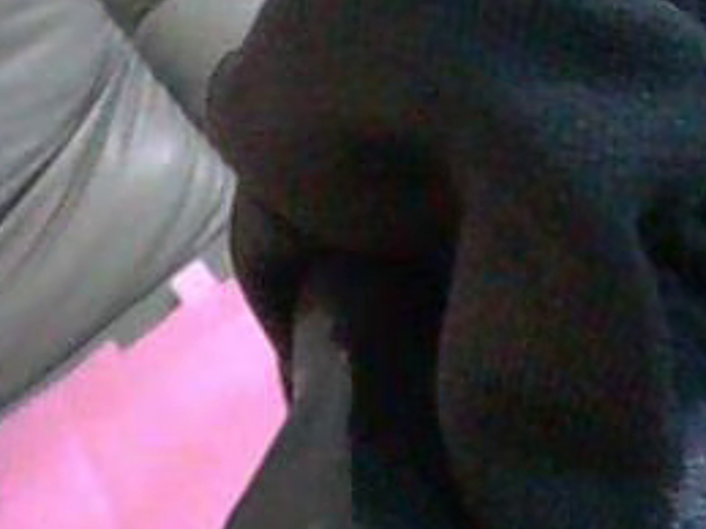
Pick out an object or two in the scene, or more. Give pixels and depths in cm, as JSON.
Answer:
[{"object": "black garment", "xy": [535, 178], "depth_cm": 5.6}]

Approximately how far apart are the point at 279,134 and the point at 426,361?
0.017 m

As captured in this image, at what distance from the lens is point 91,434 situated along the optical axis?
3.015 feet

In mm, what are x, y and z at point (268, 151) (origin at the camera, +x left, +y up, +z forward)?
(6, 7, 73)

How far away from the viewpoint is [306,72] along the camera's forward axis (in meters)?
0.066

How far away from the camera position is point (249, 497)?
0.068 m

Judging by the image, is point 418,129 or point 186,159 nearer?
point 418,129

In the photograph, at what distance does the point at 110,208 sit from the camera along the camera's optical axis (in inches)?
41.50

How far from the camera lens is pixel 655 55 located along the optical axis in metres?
0.059

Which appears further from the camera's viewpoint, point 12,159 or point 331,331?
point 12,159

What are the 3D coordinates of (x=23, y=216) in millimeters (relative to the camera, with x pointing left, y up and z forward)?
(302, 45, 1030)

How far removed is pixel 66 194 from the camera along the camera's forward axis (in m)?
1.046

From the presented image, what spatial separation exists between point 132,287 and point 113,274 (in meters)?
0.022

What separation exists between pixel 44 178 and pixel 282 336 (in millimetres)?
997

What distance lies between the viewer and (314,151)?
7.0cm

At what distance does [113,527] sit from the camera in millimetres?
829

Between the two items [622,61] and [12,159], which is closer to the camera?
[622,61]
